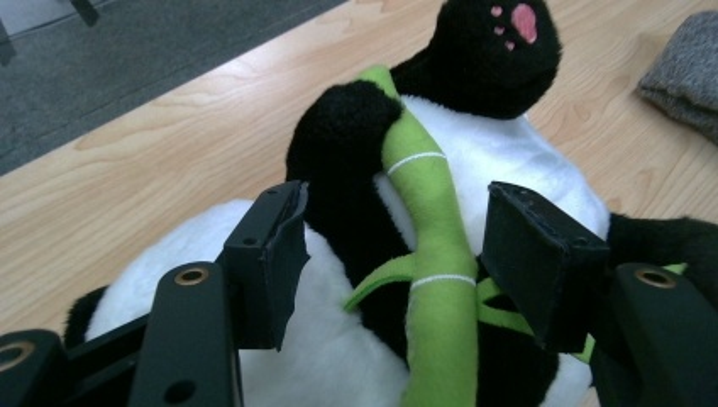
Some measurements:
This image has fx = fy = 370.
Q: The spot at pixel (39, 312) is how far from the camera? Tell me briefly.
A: Roughly 20 cm.
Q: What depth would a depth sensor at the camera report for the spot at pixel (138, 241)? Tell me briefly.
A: Its depth is about 21 cm.
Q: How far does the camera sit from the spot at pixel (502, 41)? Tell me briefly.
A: It's 13 cm away.
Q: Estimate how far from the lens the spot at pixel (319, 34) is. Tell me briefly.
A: Estimated at 28 cm.
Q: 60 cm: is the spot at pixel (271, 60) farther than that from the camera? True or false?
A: false
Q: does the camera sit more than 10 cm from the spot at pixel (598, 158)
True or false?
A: true
